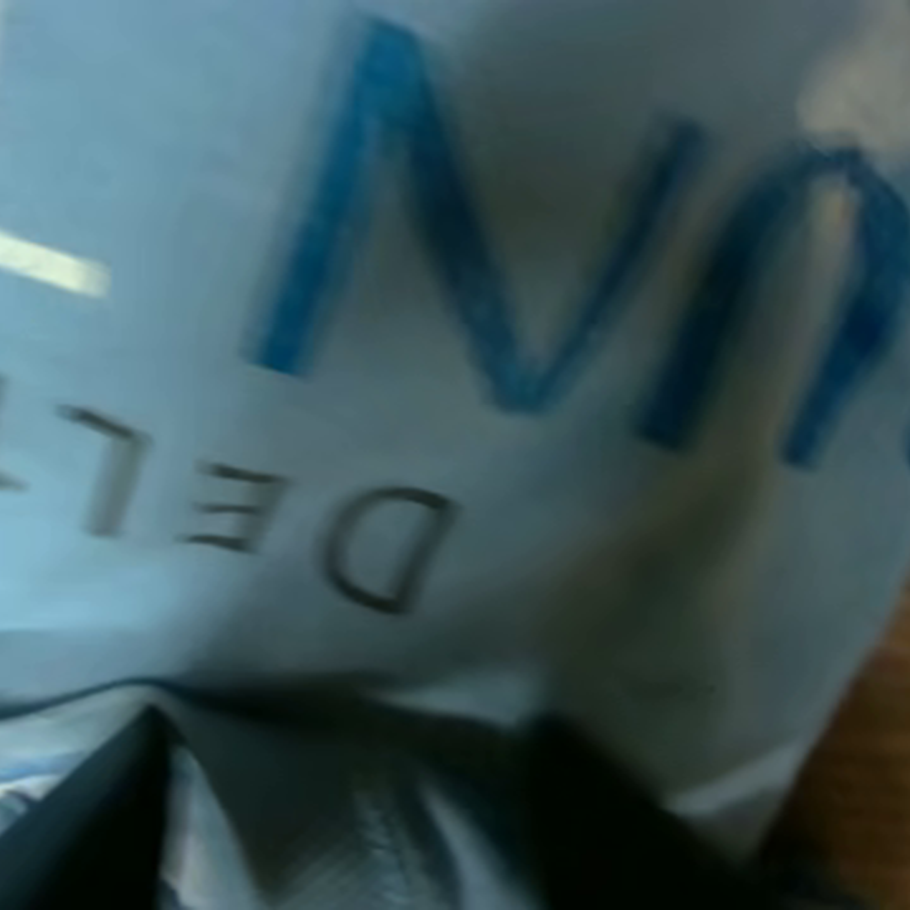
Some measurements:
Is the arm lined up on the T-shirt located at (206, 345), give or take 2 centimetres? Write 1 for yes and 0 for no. 0
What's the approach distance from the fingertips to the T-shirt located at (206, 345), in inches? 2.3 inches or so.
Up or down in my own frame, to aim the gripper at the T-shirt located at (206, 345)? The gripper should go up.
